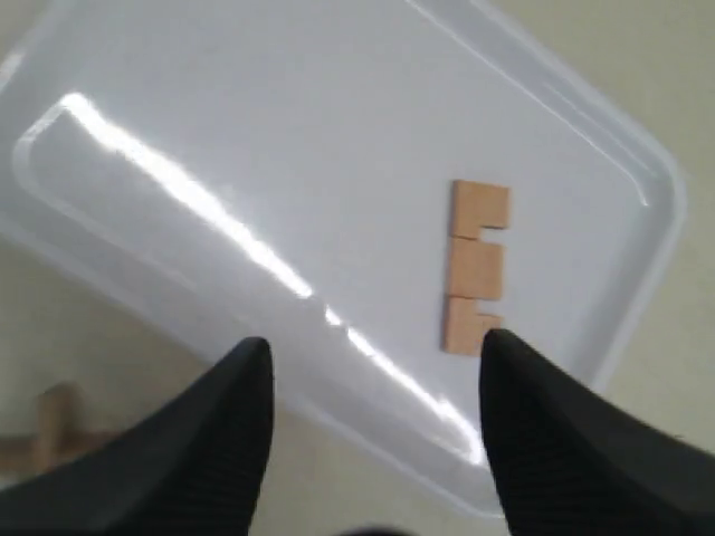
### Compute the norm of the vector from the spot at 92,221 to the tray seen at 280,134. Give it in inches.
3 inches

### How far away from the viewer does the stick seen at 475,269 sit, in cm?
25 centimetres

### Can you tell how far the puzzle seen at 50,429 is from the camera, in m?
0.20 metres

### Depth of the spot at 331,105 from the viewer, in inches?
9 inches

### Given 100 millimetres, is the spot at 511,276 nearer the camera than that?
No

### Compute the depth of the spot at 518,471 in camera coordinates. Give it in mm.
97 millimetres

